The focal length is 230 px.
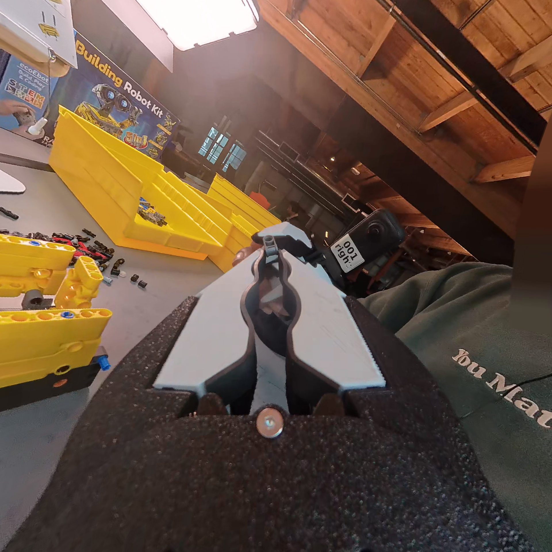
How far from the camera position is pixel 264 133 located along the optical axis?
496.4cm

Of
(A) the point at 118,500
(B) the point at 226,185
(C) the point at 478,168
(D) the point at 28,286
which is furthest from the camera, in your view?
(C) the point at 478,168

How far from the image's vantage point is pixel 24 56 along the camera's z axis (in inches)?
10.05

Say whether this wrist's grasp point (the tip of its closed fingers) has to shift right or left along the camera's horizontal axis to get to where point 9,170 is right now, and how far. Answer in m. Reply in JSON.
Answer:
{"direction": "left", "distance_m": 0.379}

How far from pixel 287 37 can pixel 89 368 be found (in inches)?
178.69

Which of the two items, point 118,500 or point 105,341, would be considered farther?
point 105,341

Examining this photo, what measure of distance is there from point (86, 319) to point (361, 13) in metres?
4.193

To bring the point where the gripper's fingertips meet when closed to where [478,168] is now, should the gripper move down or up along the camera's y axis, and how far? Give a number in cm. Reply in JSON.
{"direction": "up", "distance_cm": 167.4}

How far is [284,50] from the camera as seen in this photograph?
3563mm

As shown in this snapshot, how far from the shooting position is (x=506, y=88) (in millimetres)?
2189

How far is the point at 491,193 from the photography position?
3.652 meters

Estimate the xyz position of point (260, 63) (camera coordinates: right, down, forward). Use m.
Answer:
(-0.247, -3.413, 3.722)

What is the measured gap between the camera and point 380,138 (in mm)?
3695

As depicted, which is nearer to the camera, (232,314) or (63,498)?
(63,498)

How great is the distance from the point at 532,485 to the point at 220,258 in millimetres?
502

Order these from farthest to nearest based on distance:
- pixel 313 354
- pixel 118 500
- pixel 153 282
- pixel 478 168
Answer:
1. pixel 478 168
2. pixel 153 282
3. pixel 313 354
4. pixel 118 500

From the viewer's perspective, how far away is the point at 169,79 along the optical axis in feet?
2.030

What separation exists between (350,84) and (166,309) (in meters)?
4.300

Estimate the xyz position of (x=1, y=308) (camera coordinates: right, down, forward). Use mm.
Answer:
(-200, 24, 168)

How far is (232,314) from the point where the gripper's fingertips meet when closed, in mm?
74

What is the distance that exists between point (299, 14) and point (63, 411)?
474.1cm

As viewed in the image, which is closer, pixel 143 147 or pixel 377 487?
pixel 377 487

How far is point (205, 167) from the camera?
3.839 meters

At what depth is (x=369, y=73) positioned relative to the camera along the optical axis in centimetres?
331.1

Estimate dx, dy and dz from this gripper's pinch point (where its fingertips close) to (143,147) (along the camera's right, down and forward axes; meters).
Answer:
(-0.361, -0.337, 0.478)

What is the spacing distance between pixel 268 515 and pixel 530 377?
273 millimetres

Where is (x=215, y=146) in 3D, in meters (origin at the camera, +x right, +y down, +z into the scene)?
(-1.041, -2.222, 3.964)
